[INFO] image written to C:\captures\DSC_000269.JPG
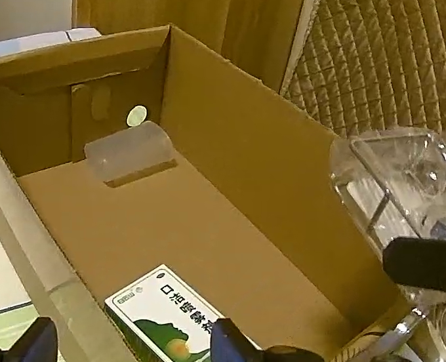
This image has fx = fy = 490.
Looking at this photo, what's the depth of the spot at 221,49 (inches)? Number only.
37.2

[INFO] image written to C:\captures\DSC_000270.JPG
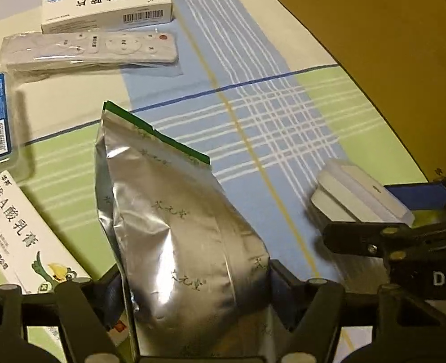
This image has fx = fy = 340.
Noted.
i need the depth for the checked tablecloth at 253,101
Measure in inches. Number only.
10.5

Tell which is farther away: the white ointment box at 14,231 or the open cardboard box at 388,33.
open cardboard box

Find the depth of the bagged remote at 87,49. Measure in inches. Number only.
9.5

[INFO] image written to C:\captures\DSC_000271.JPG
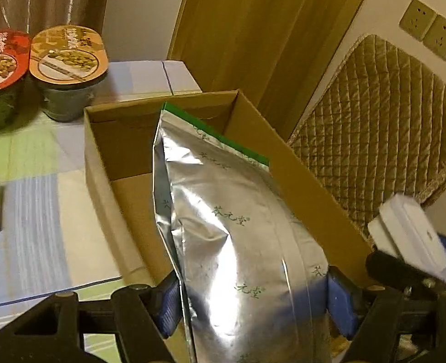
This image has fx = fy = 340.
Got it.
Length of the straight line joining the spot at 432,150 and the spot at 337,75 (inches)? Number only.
13.3

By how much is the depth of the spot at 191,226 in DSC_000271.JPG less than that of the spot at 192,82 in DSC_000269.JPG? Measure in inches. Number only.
13.1

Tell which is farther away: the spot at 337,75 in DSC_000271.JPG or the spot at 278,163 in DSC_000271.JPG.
spot at 337,75 in DSC_000271.JPG

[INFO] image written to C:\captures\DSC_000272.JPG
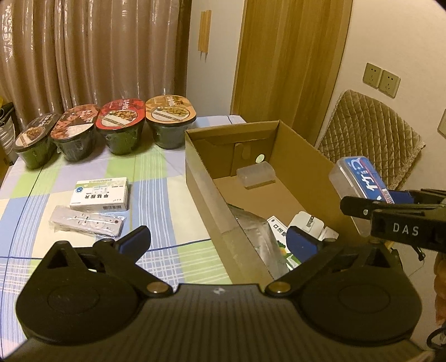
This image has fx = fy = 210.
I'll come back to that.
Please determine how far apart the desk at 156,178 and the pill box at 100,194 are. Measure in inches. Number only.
5.2

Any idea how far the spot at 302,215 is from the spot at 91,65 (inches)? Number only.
56.2

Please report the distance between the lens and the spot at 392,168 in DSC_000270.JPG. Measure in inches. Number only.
10.4

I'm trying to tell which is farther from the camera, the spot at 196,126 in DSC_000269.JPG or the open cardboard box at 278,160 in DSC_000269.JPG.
spot at 196,126 in DSC_000269.JPG

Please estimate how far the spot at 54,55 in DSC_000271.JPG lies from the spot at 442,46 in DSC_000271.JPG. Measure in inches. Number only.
31.6

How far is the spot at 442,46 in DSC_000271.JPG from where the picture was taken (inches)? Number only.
24.9

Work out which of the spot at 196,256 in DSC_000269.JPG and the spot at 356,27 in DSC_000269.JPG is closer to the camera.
spot at 196,256 in DSC_000269.JPG

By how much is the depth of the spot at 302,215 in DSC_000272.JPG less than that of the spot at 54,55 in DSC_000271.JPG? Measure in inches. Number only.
4.7

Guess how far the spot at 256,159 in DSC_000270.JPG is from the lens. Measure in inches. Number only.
9.6

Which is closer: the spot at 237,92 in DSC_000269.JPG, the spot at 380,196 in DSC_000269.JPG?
spot at 380,196 in DSC_000269.JPG

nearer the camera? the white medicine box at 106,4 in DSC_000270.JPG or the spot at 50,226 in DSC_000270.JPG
spot at 50,226 in DSC_000270.JPG

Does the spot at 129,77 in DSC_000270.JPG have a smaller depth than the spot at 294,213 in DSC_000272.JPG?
yes

